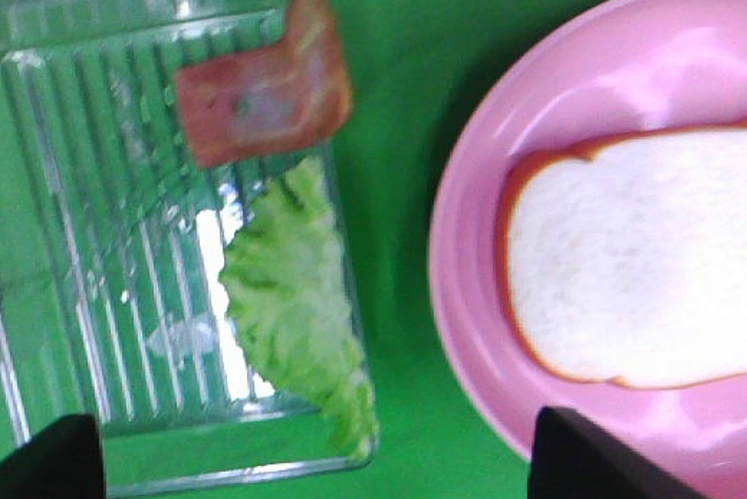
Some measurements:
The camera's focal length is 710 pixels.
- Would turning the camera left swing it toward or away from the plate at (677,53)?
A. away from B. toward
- A
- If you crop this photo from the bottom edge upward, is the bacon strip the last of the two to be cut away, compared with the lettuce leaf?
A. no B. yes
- B
